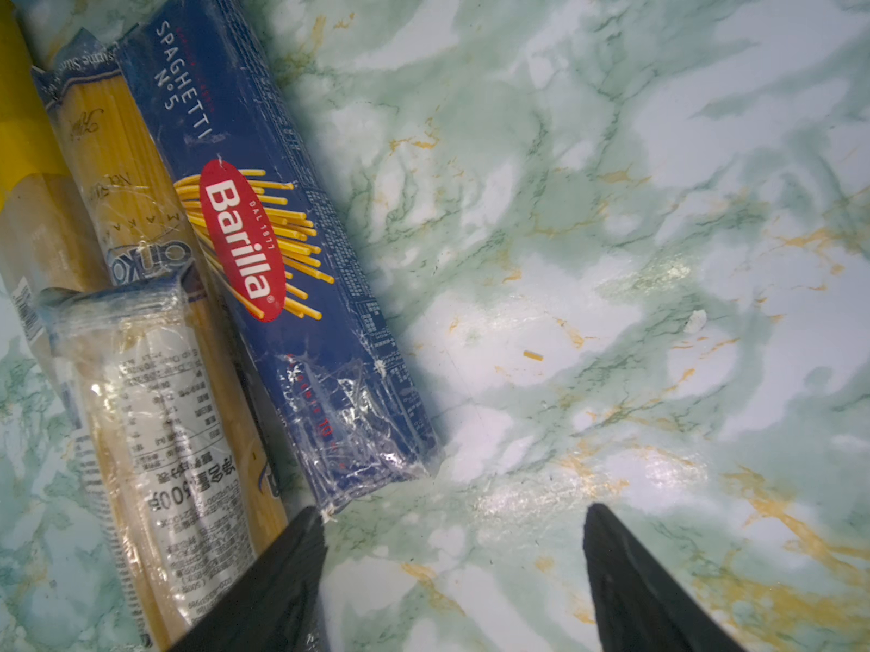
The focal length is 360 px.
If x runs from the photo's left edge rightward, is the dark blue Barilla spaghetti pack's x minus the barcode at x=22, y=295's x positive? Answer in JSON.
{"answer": "yes"}
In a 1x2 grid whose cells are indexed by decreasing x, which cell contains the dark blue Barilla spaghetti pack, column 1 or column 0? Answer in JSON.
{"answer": "column 1"}
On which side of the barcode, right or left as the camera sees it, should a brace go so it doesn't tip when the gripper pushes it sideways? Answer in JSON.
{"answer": "left"}
